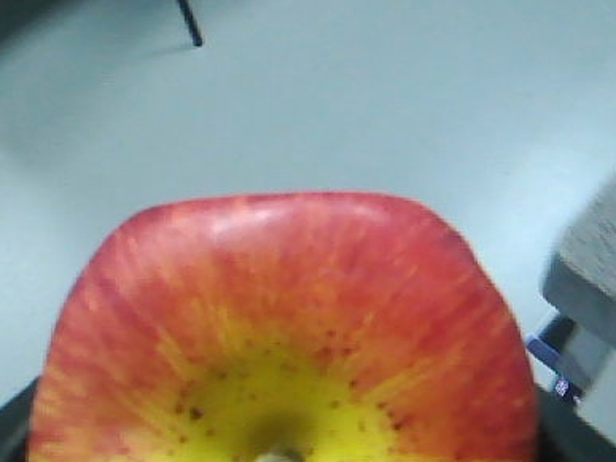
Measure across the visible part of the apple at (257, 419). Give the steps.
Physical size ~ 6.1 cm
Endpoints: (32, 419), (535, 419)
Size in pixels = 535 - 32 = 503 px
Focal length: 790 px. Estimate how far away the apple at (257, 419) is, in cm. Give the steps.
Distance = focal length * physical size / size in pixels = 790 * 6.1 / 503 = 9.6 cm
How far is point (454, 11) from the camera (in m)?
1.606
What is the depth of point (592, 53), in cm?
151.1
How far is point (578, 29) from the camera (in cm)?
154.8
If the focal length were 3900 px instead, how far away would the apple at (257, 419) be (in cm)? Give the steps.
Distance = focal length * physical size / size in pixels = 3900 * 6.1 / 503 = 47.3 cm
